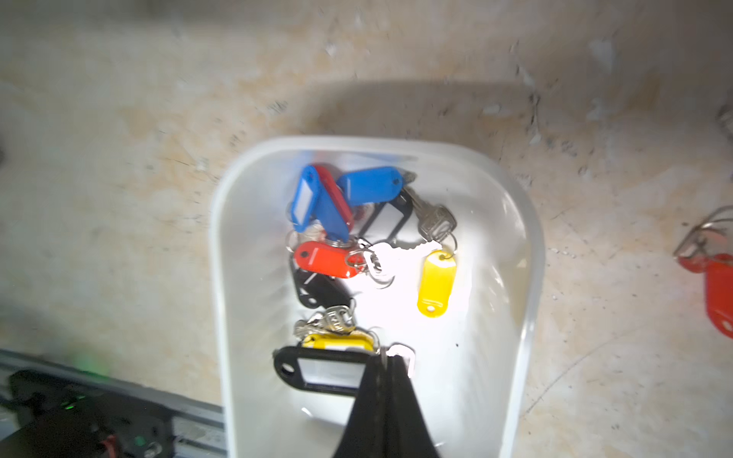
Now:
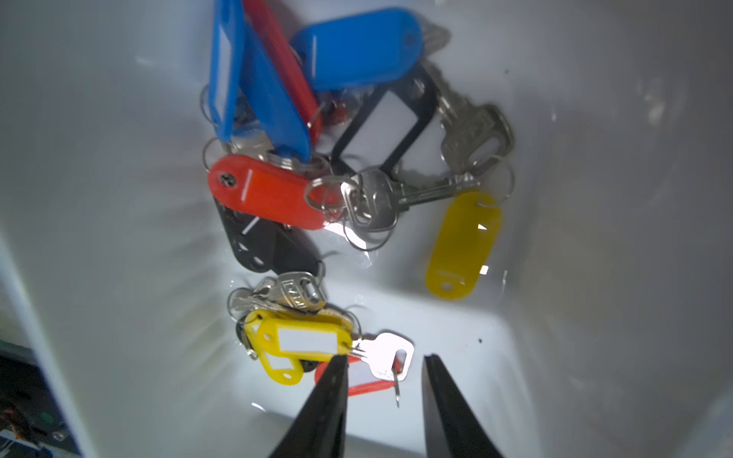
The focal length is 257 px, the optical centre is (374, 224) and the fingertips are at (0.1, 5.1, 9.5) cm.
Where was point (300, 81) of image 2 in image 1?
[342, 202]
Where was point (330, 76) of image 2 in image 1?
[357, 199]
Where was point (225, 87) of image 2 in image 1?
[305, 208]
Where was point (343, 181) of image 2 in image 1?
[366, 250]
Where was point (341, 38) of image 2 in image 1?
[362, 179]
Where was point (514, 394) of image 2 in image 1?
[478, 378]
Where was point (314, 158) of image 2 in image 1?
[350, 240]
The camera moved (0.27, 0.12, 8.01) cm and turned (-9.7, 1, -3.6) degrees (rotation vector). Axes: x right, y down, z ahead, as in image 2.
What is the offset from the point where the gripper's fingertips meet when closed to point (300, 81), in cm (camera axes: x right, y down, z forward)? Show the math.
In image 1: (342, 202)
Lens distortion: small
With the camera's turn undone = (342, 202) rotated by (9.7, -1, 3.6) degrees = (339, 155)
Parallax in y = 155 − 81 = 74 px
Pixels from centre = 155 − 224 = -69 px
Depth = (focal length × move down − pixels from centre × move ahead) / parallax = (257 × 0.12 − (-69) × 8.01) / 74 = (30.84 − (-552.69)) / 74 = 583.53 / 74 = 7.9 cm
Right of the camera ≈ -2.3 cm
Down from the camera ≈ -4.1 cm
Offset = (right, down, depth) − fingertips = (-2.3, -4.1, 7.9) − (0.1, 5.1, 9.5) = (-2.4, -9.2, -1.6) cm
Between the fingers? no
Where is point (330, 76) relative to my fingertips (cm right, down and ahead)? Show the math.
In image 1: (357, 199)
Lens distortion: small, but non-square pixels can throw off triangulation
Estimated depth ≈ 8.6 cm
Right of the camera ≈ -1.5 cm
Down from the camera ≈ -4.6 cm
Offset = (right, down, depth) − fingertips = (-1.5, -4.6, 8.6) − (0.1, 5.1, 9.5) = (-1.6, -9.7, -0.9) cm
Between the fingers? no
